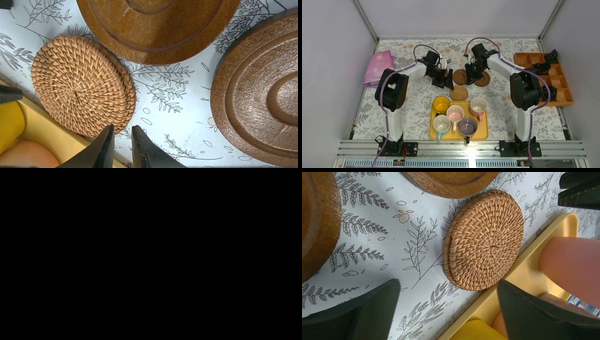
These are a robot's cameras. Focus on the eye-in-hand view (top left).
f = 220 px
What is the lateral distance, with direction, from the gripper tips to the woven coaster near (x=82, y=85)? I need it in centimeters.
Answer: left by 3.5 cm
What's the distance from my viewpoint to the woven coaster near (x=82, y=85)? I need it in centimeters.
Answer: 19.3 cm
